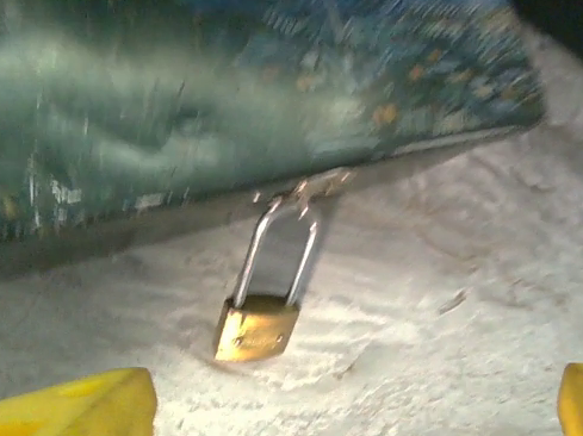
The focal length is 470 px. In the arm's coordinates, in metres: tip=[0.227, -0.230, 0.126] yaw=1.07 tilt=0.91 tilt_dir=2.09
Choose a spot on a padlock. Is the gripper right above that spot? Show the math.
Padlock: at (255, 325)
Going straight down, the gripper lands at: (193, 375)
Gap right in the image ≈ 0.016 m
Gap up in the image ≈ 0.018 m
Image right, in the arm's axes = (cos(yaw), sin(yaw)) = (cos(1.07), sin(1.07)) = (0.480, 0.877)
Image up, in the arm's axes = (-sin(yaw), cos(yaw)) = (-0.877, 0.480)
Move = gap right × image right + gap up × image up = 0.016 × (0.480, 0.877) + 0.018 × (-0.877, 0.480) = (-0.008, 0.023) m
Goal = tip + move = (0.227, -0.230) + (-0.008, 0.023) = (0.219, -0.207) m
Distance to move = √((-0.008)² + 0.023²) = 0.024 m
Lined up (within 0.02 m)? 0.024 ≥ 0.02, so no
